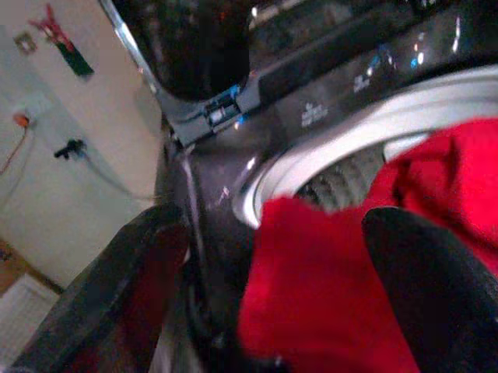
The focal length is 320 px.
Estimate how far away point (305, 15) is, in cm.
39.6
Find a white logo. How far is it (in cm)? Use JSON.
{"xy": [313, 114], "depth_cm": 43.6}
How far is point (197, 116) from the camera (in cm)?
41.3
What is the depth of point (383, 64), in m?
0.42
